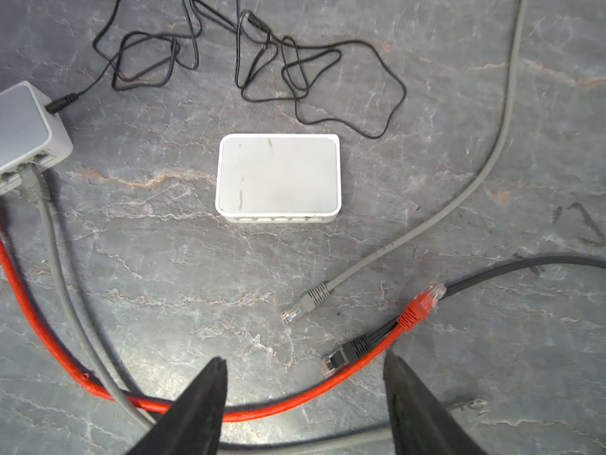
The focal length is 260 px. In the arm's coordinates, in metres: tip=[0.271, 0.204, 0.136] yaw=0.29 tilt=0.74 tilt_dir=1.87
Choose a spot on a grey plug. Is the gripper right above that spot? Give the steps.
Grey plug: at (298, 310)
Where the gripper would land: (304, 332)
Gap right in the picture ≈ -0.004 m
Gap up in the picture ≈ 0.017 m
Picture right, in the arm's axes = (cos(yaw), sin(yaw)) = (cos(0.29), sin(0.29)) = (0.958, 0.286)
Picture up, in the arm's axes = (-sin(yaw), cos(yaw)) = (-0.286, 0.958)
Move = gap right * picture right + gap up * picture up = -0.004 * (0.958, 0.286) + 0.017 * (-0.286, 0.958) = (-0.009, 0.015) m
Target = tip + move = (0.271, 0.204) + (-0.009, 0.015) = (0.262, 0.219) m
Distance to move = sqrt((-0.009)^2 + 0.015^2) = 0.017 m
Lined up (within 0.02 m)? 0.017 < 0.02, so yes
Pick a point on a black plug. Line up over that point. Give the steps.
Black plug: at (341, 356)
Where the gripper would land: (304, 332)
Gap right in the picture ≈ 0.029 m
Gap up in the picture ≈ -0.016 m
Picture right, in the arm's axes = (cos(yaw), sin(yaw)) = (cos(0.29), sin(0.29)) = (0.958, 0.286)
Picture up, in the arm's axes = (-sin(yaw), cos(yaw)) = (-0.286, 0.958)
Move = gap right * picture right + gap up * picture up = 0.029 * (0.958, 0.286) + (-0.016) * (-0.286, 0.958) = (0.032, -0.007) m
Target = tip + move = (0.271, 0.204) + (0.032, -0.007) = (0.303, 0.197) m
Distance to move = sqrt(0.032^2 + (-0.007)^2) = 0.033 m
Lined up before the move (within 0.02 m)? 0.033 >= 0.02, so no
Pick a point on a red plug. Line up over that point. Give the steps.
Red plug: at (423, 303)
Where the gripper would land: (304, 332)
Gap right in the picture ≈ 0.094 m
Gap up in the picture ≈ 0.022 m
Picture right, in the arm's axes = (cos(yaw), sin(yaw)) = (cos(0.29), sin(0.29)) = (0.958, 0.286)
Picture up, in the arm's axes = (-sin(yaw), cos(yaw)) = (-0.286, 0.958)
Move = gap right * picture right + gap up * picture up = 0.094 * (0.958, 0.286) + 0.022 * (-0.286, 0.958) = (0.084, 0.048) m
Target = tip + move = (0.271, 0.204) + (0.084, 0.048) = (0.355, 0.252) m
Distance to move = sqrt(0.084^2 + 0.048^2) = 0.097 m
Lined up before the move (within 0.02 m)? 0.097 >= 0.02, so no
